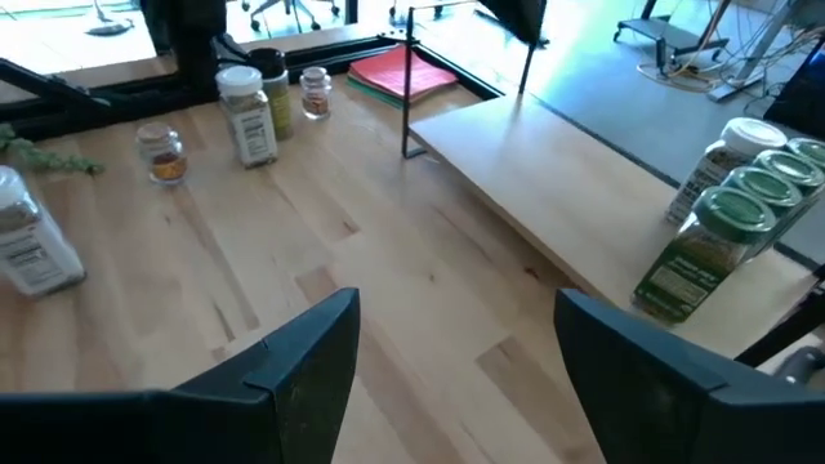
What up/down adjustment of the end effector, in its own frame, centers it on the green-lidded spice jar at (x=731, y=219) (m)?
Down: 0.030 metres.
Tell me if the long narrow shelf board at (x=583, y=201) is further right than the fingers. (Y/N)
Y.
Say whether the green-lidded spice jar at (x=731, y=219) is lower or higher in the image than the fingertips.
Higher.
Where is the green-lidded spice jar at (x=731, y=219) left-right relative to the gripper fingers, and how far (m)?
Right: 0.192 metres.
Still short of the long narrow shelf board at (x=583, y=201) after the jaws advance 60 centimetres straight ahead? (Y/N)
N.
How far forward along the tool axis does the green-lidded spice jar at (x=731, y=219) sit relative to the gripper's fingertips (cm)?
16.1 centimetres.
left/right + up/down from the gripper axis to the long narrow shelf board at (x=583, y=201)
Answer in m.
Right: 0.160 metres; down: 0.066 metres.
